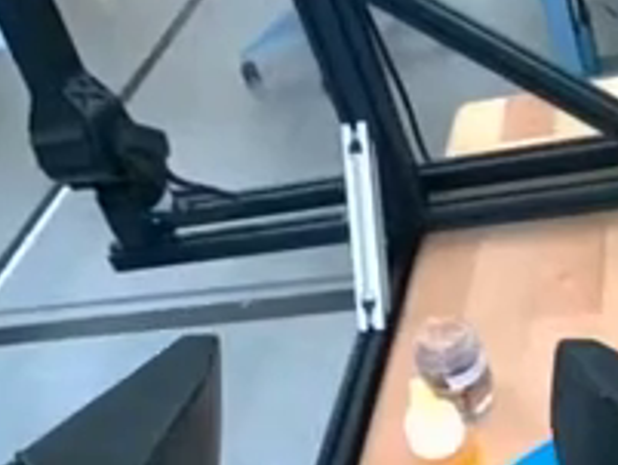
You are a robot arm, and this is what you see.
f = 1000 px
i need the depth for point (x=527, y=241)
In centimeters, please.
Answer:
roughly 74 centimeters
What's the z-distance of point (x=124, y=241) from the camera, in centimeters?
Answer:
roughly 89 centimeters
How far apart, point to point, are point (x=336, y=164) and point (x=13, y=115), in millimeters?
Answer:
roughly 1694 millimeters
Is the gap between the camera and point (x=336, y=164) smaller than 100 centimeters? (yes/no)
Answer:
no
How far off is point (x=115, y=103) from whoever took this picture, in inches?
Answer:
roughly 33 inches
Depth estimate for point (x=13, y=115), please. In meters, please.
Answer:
roughly 3.75 meters
